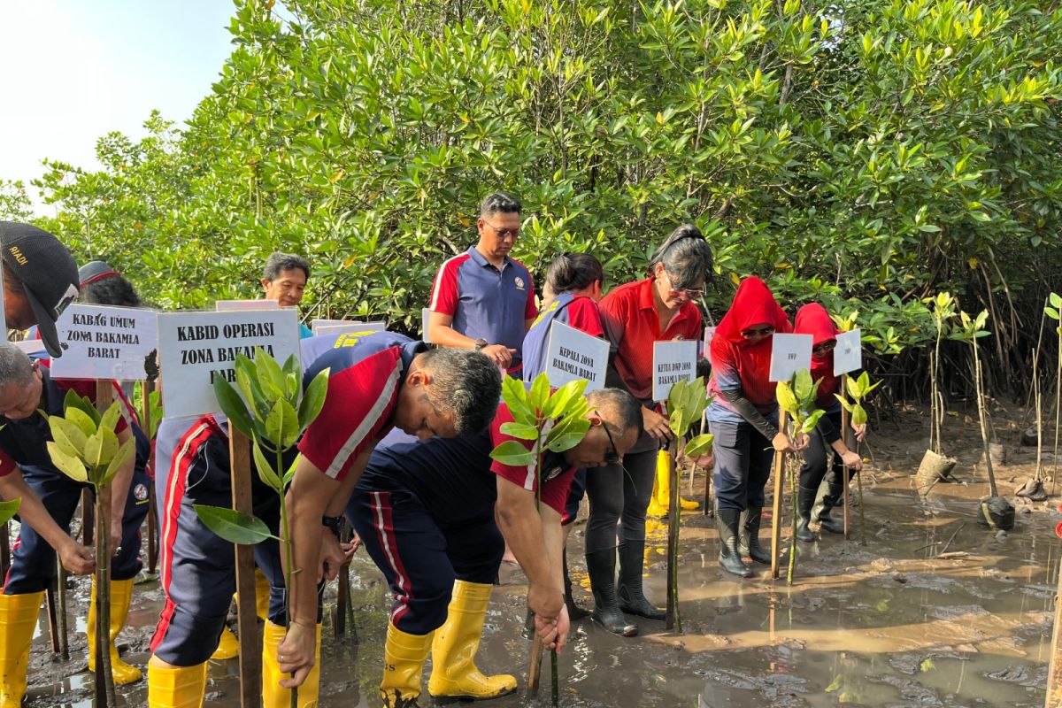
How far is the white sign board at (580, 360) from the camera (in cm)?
304.3
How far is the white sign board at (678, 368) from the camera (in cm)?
361.1
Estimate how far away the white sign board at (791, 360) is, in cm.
417.2
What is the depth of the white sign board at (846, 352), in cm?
501.6
